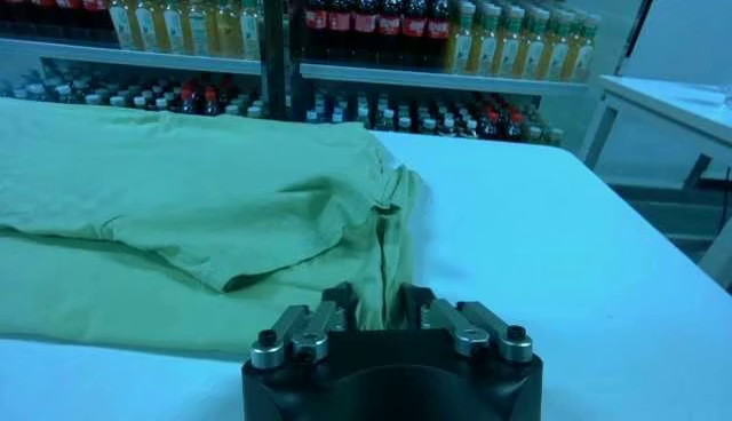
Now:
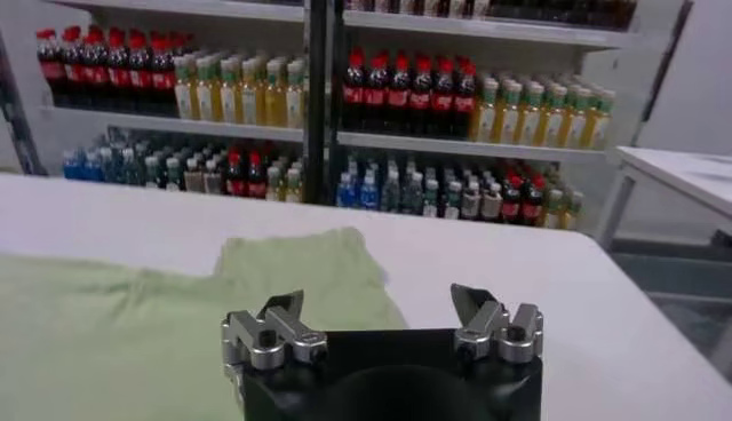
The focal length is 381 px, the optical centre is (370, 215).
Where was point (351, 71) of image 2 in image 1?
out of view
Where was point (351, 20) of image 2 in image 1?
out of view
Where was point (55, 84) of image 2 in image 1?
out of view
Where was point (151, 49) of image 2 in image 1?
out of view
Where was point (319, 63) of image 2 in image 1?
out of view
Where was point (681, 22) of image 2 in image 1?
out of view
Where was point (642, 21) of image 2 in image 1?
out of view
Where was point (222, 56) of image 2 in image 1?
out of view
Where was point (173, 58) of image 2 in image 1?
out of view
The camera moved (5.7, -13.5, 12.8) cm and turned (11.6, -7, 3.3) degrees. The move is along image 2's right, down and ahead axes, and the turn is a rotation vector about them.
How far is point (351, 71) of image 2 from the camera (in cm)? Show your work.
Match in image 1: out of view, so can't triangulate
Depth ≈ 117.1 cm
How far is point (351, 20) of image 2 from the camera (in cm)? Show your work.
Match in image 1: out of view, so can't triangulate
Depth ≈ 109.7 cm
